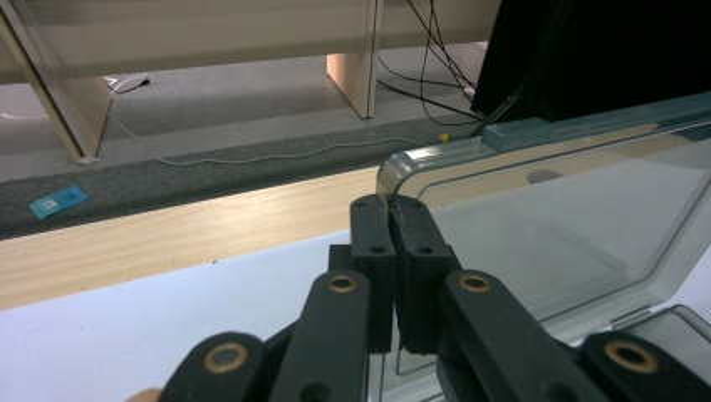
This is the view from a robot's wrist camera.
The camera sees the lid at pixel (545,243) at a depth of 19.5 cm.
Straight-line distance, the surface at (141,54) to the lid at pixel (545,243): 138.5 cm.
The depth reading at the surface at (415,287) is 7.9 cm.
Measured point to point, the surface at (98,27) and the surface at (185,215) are 113.1 cm apart.
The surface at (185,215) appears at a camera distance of 33.3 cm.
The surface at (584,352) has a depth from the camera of 5.6 cm.
